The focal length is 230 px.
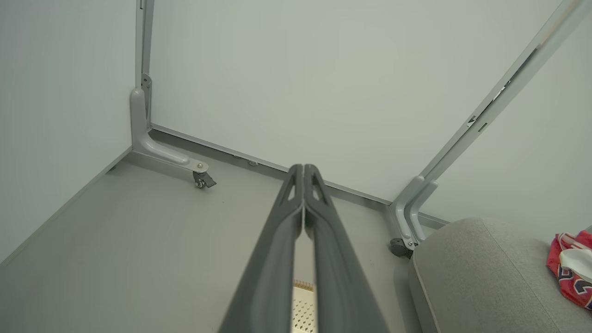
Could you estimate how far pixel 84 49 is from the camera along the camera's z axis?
1.178 feet

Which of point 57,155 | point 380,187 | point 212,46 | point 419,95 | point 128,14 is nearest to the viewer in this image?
point 57,155

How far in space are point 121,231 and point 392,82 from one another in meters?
0.804

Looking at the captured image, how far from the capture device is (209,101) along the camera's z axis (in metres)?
0.682

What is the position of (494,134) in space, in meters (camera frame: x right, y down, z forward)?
(0.660, -0.087, 0.735)

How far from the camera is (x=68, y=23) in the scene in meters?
0.313

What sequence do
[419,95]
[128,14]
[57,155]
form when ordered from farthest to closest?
[419,95] > [128,14] > [57,155]

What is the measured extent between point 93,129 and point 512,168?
4.152 feet

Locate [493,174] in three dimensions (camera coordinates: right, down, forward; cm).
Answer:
(73.3, 5.2, 82.4)

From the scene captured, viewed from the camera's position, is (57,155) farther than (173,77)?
No

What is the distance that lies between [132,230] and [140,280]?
12.8 centimetres

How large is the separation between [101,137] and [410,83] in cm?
79.2

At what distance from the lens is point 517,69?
0.627 meters

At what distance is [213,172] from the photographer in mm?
782

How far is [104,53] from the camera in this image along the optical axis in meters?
0.405

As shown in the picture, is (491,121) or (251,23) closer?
(251,23)

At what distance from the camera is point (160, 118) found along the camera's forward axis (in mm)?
717

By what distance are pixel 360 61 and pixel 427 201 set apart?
0.635 metres

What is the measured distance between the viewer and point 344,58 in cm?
61.1

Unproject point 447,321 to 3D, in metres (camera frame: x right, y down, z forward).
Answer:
(0.339, 0.361, 0.489)

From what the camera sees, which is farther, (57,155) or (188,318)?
(188,318)

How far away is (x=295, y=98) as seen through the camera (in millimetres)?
675

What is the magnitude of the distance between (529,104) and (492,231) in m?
0.457
